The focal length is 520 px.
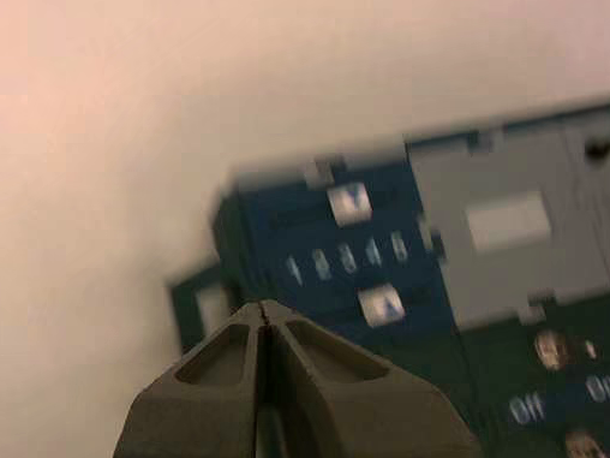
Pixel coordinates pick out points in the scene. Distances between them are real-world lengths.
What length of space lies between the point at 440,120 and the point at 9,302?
31.8cm

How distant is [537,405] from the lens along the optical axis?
0.30 m

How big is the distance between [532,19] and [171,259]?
329 millimetres

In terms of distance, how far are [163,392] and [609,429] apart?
0.30m

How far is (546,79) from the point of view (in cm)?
42.1

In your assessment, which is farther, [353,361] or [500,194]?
[500,194]

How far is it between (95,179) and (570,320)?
295 millimetres

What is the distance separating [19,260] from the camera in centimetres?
30.5

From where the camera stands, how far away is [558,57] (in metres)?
0.43

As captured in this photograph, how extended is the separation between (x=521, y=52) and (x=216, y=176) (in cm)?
25.3

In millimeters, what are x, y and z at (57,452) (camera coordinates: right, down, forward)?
(-149, 136, 295)

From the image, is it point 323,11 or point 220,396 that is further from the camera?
point 323,11

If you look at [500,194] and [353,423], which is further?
[500,194]

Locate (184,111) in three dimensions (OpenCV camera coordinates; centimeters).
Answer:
(-8.2, -8.0, 34.6)

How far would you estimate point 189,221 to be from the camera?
1.098 feet

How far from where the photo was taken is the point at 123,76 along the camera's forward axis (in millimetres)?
338

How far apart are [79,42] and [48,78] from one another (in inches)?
1.30

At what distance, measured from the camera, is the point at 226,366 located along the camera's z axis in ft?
0.31

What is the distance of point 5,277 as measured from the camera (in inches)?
11.86

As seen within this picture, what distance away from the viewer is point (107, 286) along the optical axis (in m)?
0.32

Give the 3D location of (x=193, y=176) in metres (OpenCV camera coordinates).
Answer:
(-0.074, -0.035, 0.341)
